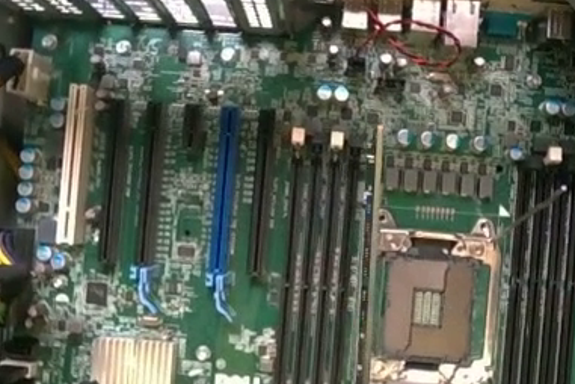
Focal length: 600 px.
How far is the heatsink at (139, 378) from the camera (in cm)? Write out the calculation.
True size: about 4.2 cm
Opposite edges: (94, 378), (172, 378)
Apparent size = 172 - 94 = 78 px
Distance = focal length * true size / apparent size = 600 * 4.2 / 78 = 32.3 cm
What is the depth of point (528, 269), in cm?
32.8
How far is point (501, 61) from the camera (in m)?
0.330
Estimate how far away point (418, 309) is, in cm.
32.7
